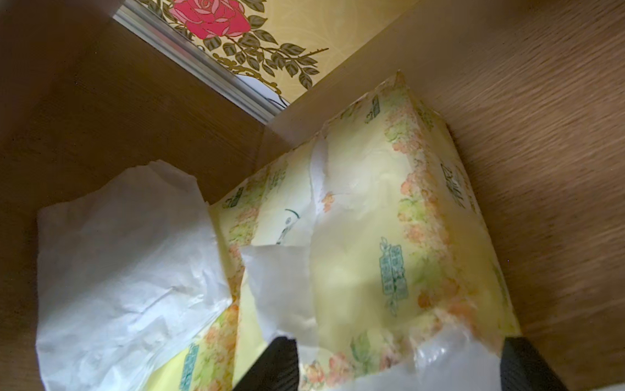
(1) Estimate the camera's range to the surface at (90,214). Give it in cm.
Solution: It's about 22.9 cm away.
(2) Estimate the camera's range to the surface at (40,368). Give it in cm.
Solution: It's about 19.7 cm away.
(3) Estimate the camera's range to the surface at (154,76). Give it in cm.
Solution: It's about 31.5 cm away.
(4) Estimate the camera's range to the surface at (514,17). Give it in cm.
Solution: It's about 18.2 cm away.
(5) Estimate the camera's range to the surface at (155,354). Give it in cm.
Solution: It's about 17.8 cm away.
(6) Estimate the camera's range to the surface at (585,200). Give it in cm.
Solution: It's about 12.1 cm away.
